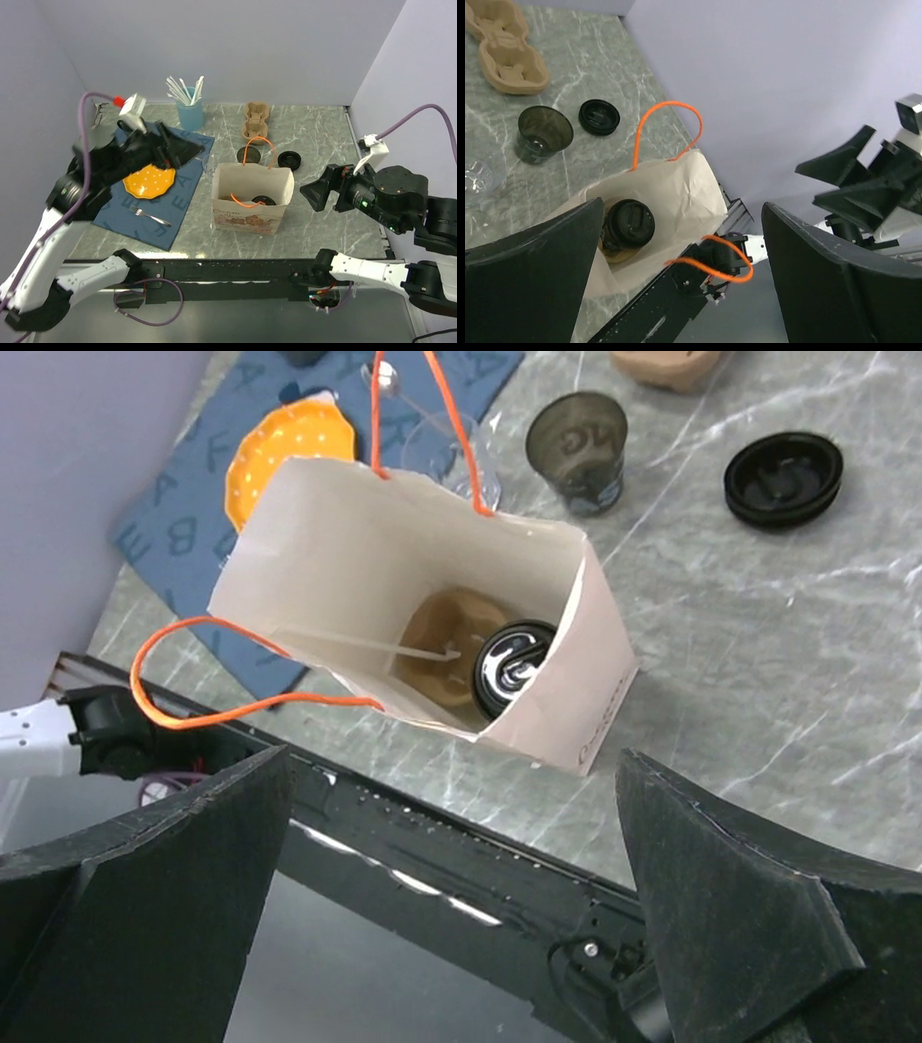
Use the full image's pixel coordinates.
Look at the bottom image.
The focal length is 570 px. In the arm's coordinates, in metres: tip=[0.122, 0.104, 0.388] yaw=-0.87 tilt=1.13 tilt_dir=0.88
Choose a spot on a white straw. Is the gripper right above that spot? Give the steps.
White straw: pixel (378, 645)
Going straight down, the gripper lands at: (630, 804)
Error right in the picture ≈ -0.208 m
Error up in the picture ≈ 0.144 m
Picture right, in the arm's axes = (cos(yaw), sin(yaw)) = (cos(-0.87), sin(-0.87)) = (0.645, -0.764)
Picture up, in the arm's axes = (-sin(yaw), cos(yaw)) = (0.764, 0.645)
Move = error right × picture right + error up × picture up = -0.208 × (0.645, -0.764) + 0.144 × (0.764, 0.645) = (-0.024, 0.252) m
New position = tip + move = (0.122, 0.104) + (-0.024, 0.252) = (0.098, 0.356) m
Distance to move = √((-0.024)² + 0.252²) = 0.253 m
Lined up (within 0.02 m)? 0.253 ≥ 0.02, so no
